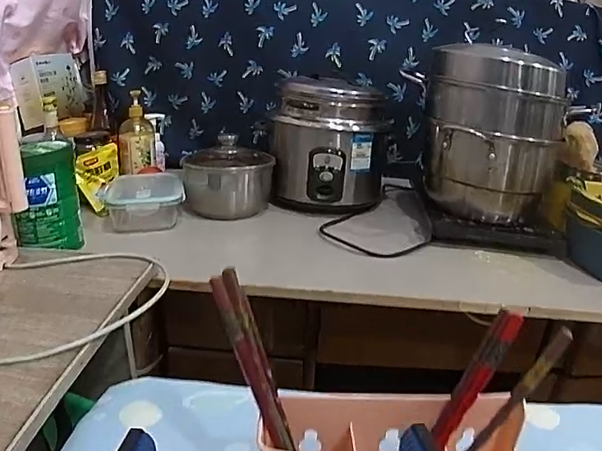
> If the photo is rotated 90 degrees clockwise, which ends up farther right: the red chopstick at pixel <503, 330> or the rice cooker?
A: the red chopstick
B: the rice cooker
B: the rice cooker
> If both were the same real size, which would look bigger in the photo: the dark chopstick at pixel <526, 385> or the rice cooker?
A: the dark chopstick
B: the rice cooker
A: the dark chopstick
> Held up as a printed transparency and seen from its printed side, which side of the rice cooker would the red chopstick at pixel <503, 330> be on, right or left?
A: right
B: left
A: right
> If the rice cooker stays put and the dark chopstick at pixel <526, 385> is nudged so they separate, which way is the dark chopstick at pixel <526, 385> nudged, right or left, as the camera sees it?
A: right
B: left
A: right
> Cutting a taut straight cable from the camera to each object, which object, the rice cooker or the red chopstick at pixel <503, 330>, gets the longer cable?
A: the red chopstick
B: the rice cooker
B: the rice cooker
